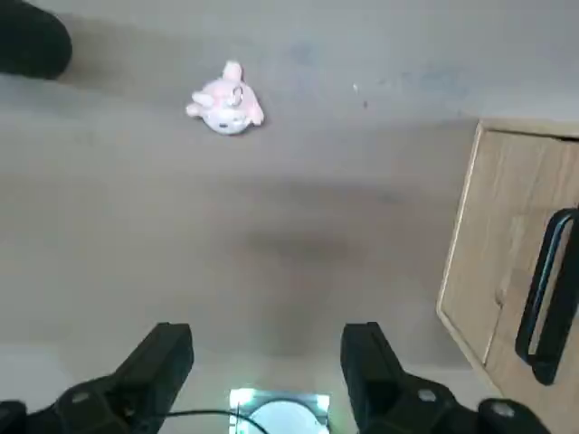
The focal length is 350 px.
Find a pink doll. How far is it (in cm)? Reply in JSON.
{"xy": [227, 108], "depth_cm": 45.8}
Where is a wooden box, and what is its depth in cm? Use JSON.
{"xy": [507, 245], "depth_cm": 44.0}
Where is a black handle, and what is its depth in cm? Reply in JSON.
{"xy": [543, 289], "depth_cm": 33.4}
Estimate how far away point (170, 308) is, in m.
0.63
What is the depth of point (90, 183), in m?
0.57
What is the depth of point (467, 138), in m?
0.54
